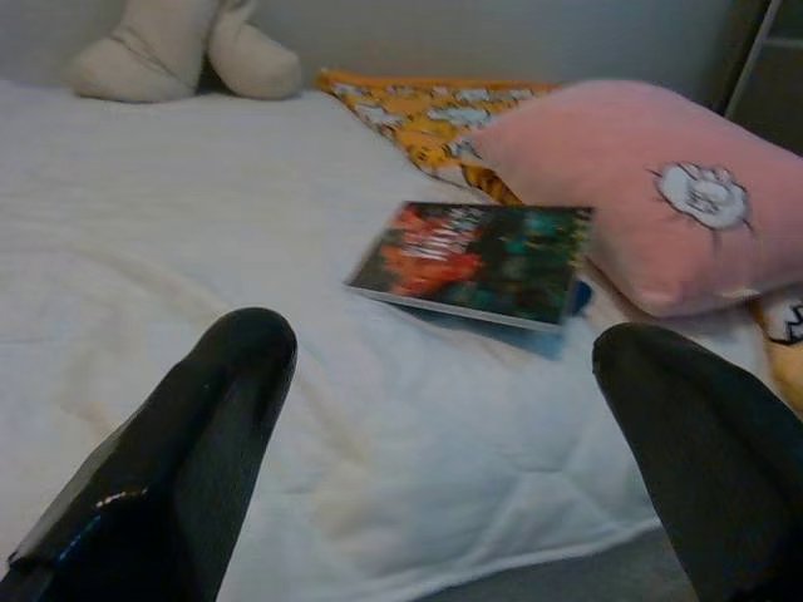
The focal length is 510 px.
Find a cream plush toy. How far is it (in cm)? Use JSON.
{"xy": [182, 50], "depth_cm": 104.2}
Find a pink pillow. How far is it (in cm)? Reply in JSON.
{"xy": [654, 190], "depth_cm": 47.0}
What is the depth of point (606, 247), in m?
0.489
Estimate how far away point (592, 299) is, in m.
0.492
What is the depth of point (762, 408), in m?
0.069
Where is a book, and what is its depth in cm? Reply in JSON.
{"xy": [476, 260], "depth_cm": 46.8}
